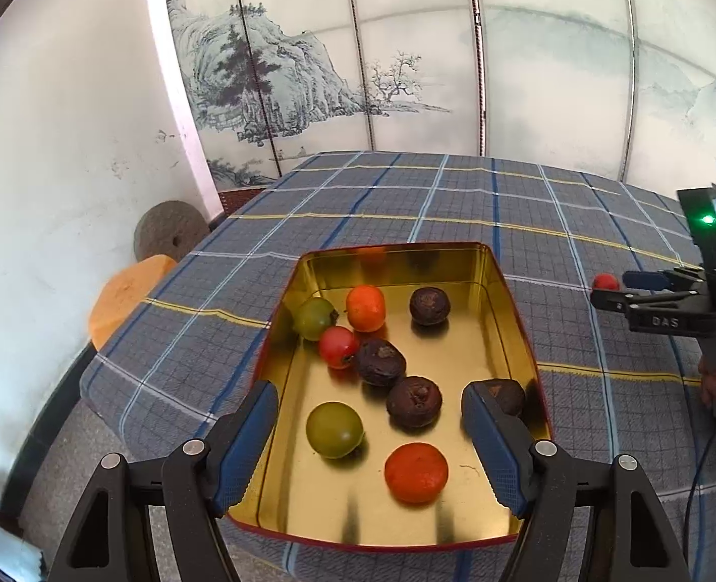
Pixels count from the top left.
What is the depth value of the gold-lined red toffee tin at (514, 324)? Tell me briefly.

Approximately 19.7cm.

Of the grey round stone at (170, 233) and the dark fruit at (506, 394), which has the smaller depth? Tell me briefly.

The dark fruit is the nearer one.

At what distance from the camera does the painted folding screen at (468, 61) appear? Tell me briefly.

70.0cm.

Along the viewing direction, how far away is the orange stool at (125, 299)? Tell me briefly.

Approximately 68.0cm.

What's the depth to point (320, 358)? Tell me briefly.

About 25.2cm from the camera.

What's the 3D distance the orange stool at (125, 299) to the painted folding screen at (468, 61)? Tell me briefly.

I'd say 119.6cm.

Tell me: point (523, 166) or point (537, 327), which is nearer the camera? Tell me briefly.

Closer: point (537, 327)

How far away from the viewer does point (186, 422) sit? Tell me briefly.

21.5cm or so.

